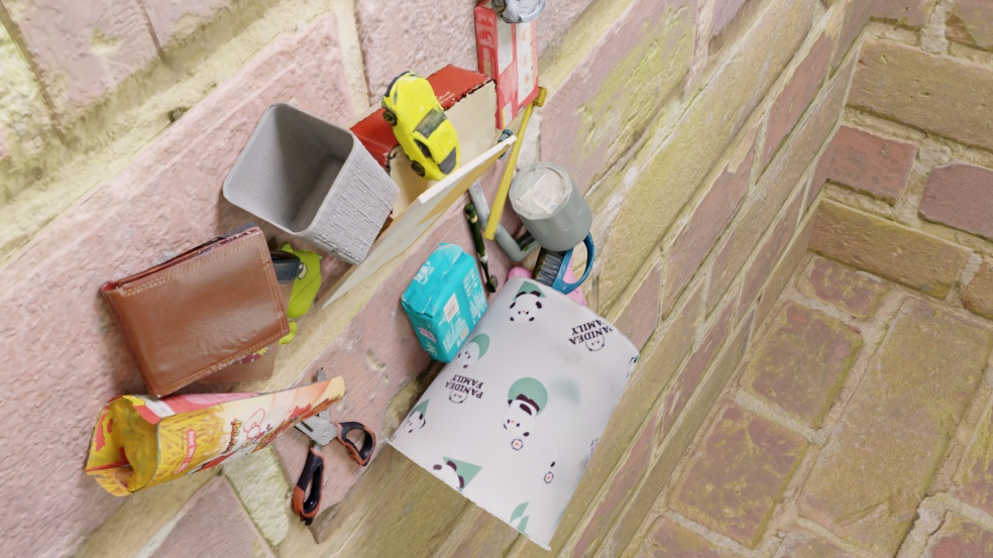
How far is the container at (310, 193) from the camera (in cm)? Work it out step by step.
Edge pixels: (246, 143), (385, 220)
Real size ~ 12.9 cm
Size in pixels = sqrt((385 - 246)**2 + (220 - 143)**2) = 159 px
Focal length ~ 930 px
Depth = focal length * real size / size in pixels = 930 * 12.9 / 159 = 75.5 cm
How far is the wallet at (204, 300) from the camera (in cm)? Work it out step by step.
Edge pixels: (123, 341), (277, 279)
Real size ~ 12.4 cm
Size in pixels = sqrt((277 - 123)**2 + (341 - 279)**2) = 166 px
Depth = focal length * real size / size in pixels = 930 * 12.4 / 166 = 69.5 cm
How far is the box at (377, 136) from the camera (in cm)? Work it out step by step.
Edge pixels: (375, 160), (494, 84)
Real size ~ 13.1 cm
Size in pixels = sqrt((494 - 375)**2 + (160 - 84)**2) = 141 px
Depth = focal length * real size / size in pixels = 930 * 13.1 / 141 = 86.4 cm
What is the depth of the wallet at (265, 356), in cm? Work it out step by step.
Edge pixels: (293, 254), (219, 386)
Real size ~ 12.3 cm
Size in pixels = sqrt((293 - 219)**2 + (386 - 254)**2) = 151 px
Depth = focal length * real size / size in pixels = 930 * 12.3 / 151 = 75.8 cm
